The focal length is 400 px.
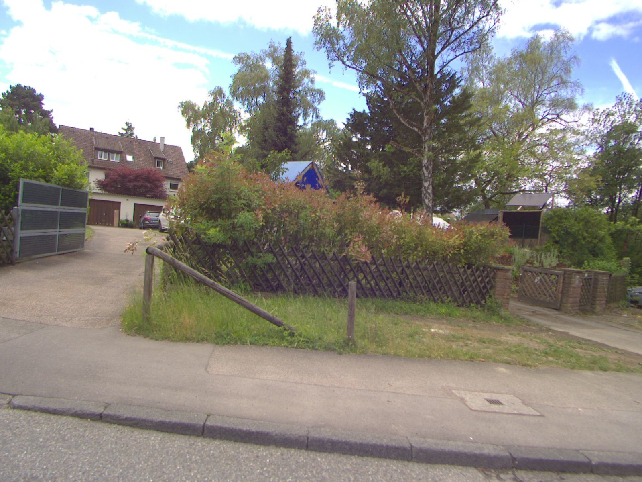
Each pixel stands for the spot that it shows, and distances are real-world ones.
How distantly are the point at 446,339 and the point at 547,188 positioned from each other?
18.5 meters

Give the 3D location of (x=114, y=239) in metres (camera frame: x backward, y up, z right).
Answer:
(-16.40, 0.07, -8.65)

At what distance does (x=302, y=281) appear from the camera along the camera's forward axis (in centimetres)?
764

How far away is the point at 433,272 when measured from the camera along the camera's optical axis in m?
9.39

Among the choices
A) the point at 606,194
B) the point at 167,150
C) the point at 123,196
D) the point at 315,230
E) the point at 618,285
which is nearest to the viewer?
the point at 315,230

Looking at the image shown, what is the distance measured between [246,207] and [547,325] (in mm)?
7446

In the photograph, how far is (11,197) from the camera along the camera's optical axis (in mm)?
9547

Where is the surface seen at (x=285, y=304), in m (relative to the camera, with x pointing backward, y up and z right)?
(-6.76, -1.05, -0.61)

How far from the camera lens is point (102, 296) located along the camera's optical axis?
6.34 m

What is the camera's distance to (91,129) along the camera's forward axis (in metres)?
50.4

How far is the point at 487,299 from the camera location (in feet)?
31.0

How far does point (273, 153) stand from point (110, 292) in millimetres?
4299

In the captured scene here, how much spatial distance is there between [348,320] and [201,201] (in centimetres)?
327

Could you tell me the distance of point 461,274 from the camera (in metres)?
9.11

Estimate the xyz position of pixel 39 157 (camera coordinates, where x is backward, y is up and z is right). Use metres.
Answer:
(-9.88, 2.04, -7.12)

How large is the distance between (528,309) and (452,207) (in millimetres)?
9616

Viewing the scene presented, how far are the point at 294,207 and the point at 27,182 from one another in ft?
19.2

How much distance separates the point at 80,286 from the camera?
6.98 m

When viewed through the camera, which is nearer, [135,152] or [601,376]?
[601,376]

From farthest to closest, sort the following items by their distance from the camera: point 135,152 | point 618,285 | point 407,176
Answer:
1. point 135,152
2. point 407,176
3. point 618,285

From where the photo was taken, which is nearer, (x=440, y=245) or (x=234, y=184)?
(x=234, y=184)

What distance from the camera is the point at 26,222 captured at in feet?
27.9

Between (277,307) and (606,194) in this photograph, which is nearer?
(277,307)
